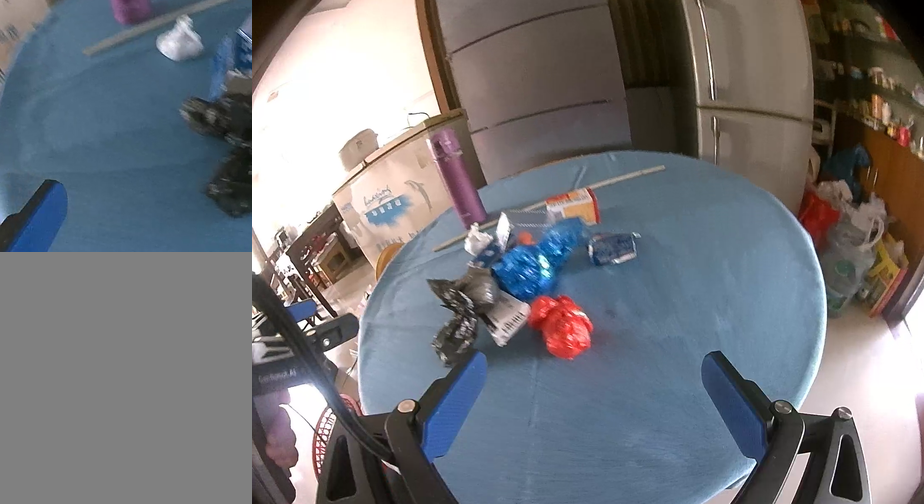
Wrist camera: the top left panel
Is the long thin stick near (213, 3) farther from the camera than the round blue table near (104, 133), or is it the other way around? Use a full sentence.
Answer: Between the long thin stick near (213, 3) and the round blue table near (104, 133), the object deeper in the scene is the long thin stick.
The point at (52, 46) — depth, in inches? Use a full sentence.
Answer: In this image, the depth of the point at (52, 46) is roughly 19.0 in.
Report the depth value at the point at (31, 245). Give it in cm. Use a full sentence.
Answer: Relative to the camera, the point at (31, 245) sits at a depth of 8.8 cm.
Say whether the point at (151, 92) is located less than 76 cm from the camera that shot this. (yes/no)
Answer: Yes.
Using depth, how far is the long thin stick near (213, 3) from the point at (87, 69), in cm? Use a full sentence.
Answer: Taking depth into account, the long thin stick near (213, 3) and the point at (87, 69) are 24.9 cm apart.
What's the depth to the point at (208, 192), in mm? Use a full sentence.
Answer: The camera is separated from the point at (208, 192) by 237 mm.
